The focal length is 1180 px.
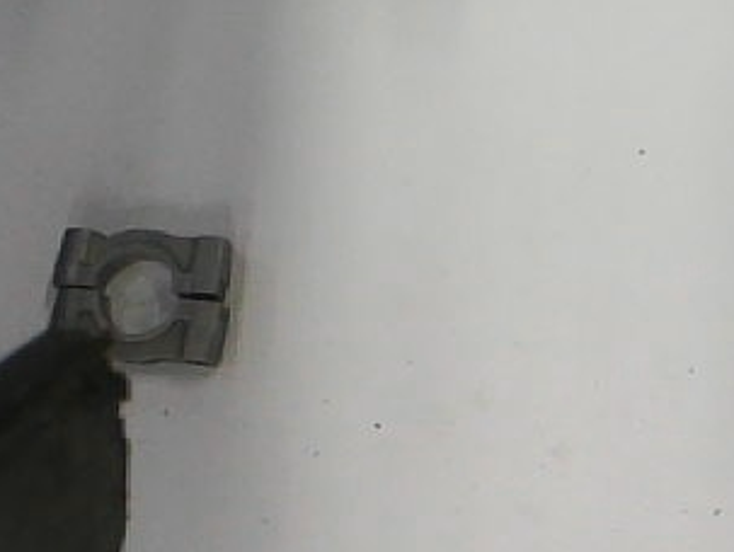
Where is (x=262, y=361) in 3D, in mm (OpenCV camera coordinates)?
(-32, 26, 379)

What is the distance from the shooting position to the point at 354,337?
1.240 ft

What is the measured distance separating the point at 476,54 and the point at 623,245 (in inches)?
3.26

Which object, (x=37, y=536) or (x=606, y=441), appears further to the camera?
(x=606, y=441)

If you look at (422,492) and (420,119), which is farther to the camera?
(420,119)

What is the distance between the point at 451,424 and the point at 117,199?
13.1 cm

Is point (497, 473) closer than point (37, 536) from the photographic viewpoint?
No

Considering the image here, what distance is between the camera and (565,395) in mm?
366

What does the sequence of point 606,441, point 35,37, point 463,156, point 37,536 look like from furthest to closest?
point 35,37 → point 463,156 → point 606,441 → point 37,536

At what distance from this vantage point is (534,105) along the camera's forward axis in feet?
1.279

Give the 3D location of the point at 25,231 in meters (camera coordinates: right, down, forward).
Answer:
(-0.109, -0.015, 0.399)

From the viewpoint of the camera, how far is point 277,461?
37.2 cm

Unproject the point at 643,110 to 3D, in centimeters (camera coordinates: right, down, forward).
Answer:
(9.1, -5.4, 38.5)

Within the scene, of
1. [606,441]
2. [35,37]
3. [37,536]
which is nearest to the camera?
[37,536]

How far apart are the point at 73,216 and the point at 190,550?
112 millimetres

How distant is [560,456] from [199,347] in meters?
0.113

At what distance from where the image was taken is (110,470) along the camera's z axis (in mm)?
106

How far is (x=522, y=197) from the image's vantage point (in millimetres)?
383

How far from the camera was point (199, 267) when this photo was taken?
377mm

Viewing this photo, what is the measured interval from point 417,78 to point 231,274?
0.089 meters

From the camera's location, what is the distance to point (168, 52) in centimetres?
41.0

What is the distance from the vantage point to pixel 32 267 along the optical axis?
0.396 metres

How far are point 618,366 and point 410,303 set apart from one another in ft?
0.222
